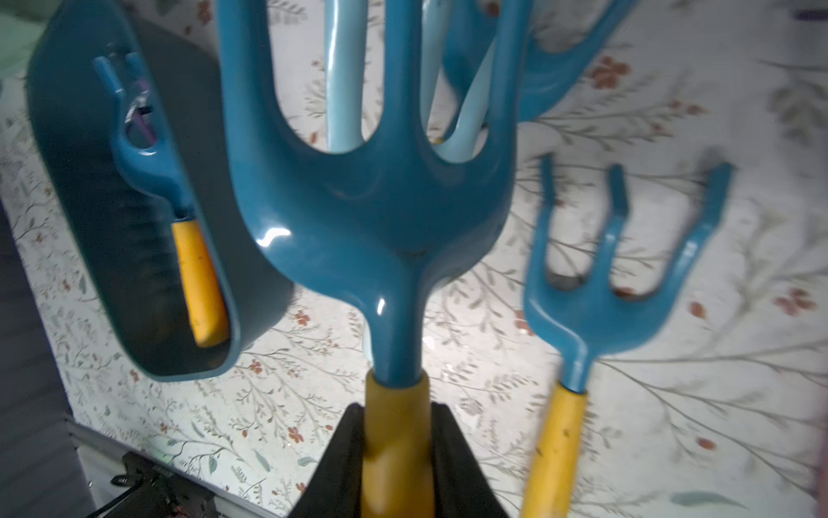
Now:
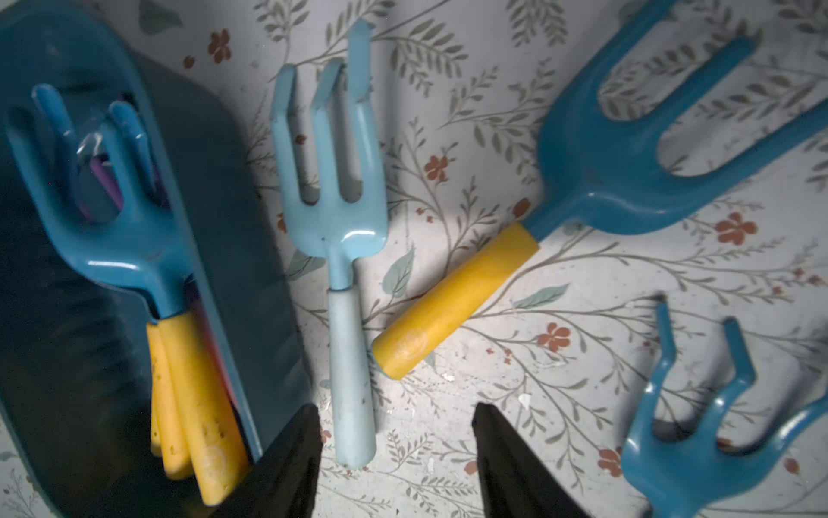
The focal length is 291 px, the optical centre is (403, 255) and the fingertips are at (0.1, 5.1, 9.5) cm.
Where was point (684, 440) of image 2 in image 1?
[582, 288]
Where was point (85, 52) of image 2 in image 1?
[112, 28]
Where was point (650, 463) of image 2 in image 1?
[546, 310]
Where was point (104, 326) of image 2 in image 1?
[149, 227]
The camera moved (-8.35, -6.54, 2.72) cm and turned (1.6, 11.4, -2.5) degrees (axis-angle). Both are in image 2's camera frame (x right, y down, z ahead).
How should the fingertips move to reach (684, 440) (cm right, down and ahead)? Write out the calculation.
In image 1: (582, 288)
Lens distortion: small
Without the rotation = (582, 288) rotated by (-1.6, -11.4, 2.5) degrees = (509, 299)
Disparity in x = 509 - 684 = -175 px
Pixels from centre = 509 - 403 = 106 px
Depth = (focal length · move right - pixels from centre · move ahead) / disparity = (291 · (-8.35) - 106 · 2.72) / (-175) = (-2429.85 - 288.32) / (-175) = -2718.17 / (-175) = 15.5 cm
Right of the camera ≈ 15.1 cm
Down from the camera ≈ 9.3 cm
From the fingertips = (right, down, depth) - fingertips = (15.1, 9.3, 15.5) - (0.1, 5.1, 9.5) = (15.0, 4.2, 6.0) cm
Is that point where the fingertips would close? no
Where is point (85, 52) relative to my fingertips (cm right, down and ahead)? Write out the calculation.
In image 1: (112, 28)
Lens distortion: small
Without the rotation = (112, 28) rotated by (-1.6, -11.4, 2.5) degrees = (-10, -34)
Disparity in x = -10 - 85 = -95 px
Pixels from centre = -10 - 403 = -413 px
Depth = (focal length · move right - pixels from centre · move ahead) / disparity = (291 · (-8.35) - (-413) · 2.72) / (-95) = (-2429.85 - (-1123.36)) / (-95) = -1306.49 / (-95) = 13.8 cm
Right of the camera ≈ -15.2 cm
Down from the camera ≈ -9.0 cm
From the fingertips = (right, down, depth) - fingertips = (-15.2, -9.0, 13.8) - (0.1, 5.1, 9.5) = (-15.3, -14.1, 4.3) cm
Is that point where the fingertips would close? no
